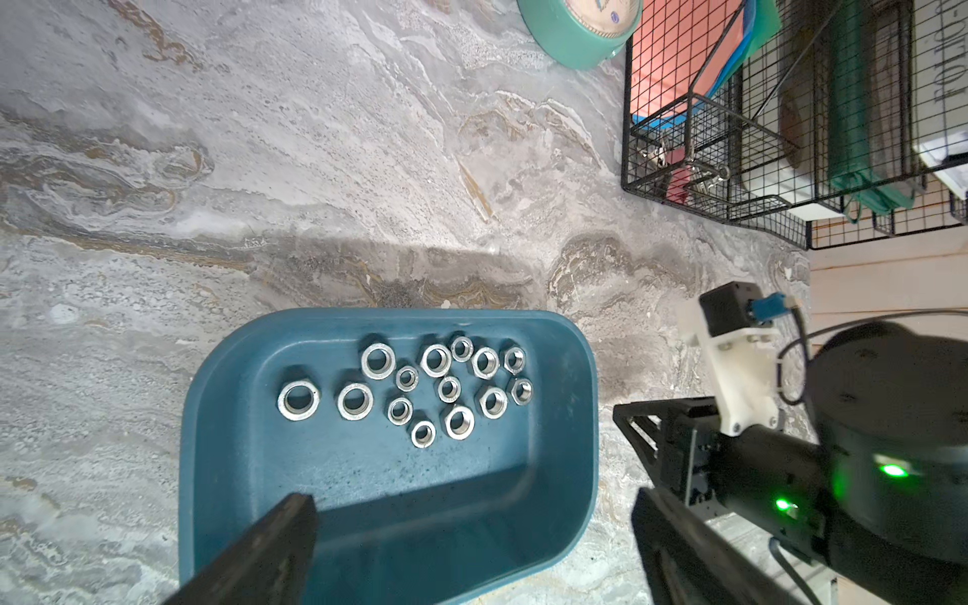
Input: Shift the hand to face the dark teal storage box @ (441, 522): how much over and up or down in m?
Output: left 0.02 metres / down 0.16 metres
Input: Is the nut @ (294, 412) on the gripper's right or left side?
Output: left
Input: Quick one: depth of the dark teal storage box in m?
Output: 0.26 metres
Input: In gripper-forward terms, how far away is the nut @ (294, 412) from the tips in m?
Output: 0.10 metres
